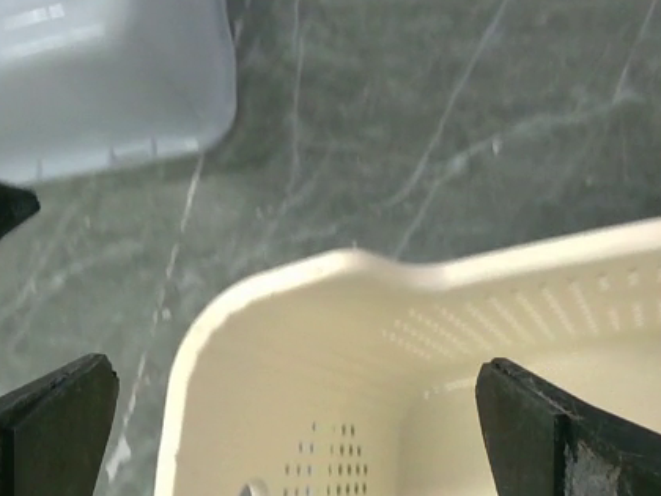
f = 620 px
closest between the point at column 457, row 284 and the point at column 375, row 326	The point at column 457, row 284
the point at column 87, row 325 vs the point at column 524, row 312 farther	The point at column 87, row 325
measured depth of the point at column 258, row 188	556mm
Distance (the point at column 565, row 416, the point at column 258, row 188)	473mm
measured distance the point at column 457, row 284 to the point at column 87, row 325	431mm
the point at column 565, row 416-to-point at column 432, row 362 depth gap	242mm
the point at column 432, row 362 to the point at column 524, row 312 dist	87mm
